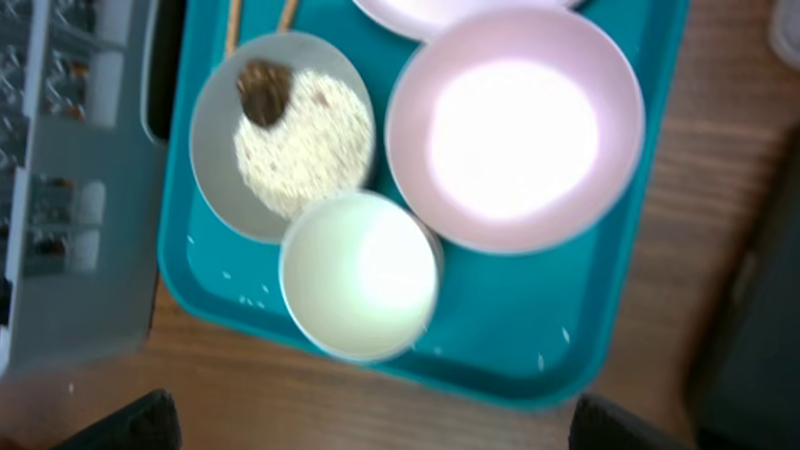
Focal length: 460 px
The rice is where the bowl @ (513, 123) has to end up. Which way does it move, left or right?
left
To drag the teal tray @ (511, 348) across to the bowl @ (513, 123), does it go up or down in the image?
up
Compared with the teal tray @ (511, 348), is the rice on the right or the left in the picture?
left
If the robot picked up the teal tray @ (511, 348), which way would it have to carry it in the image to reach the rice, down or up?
up
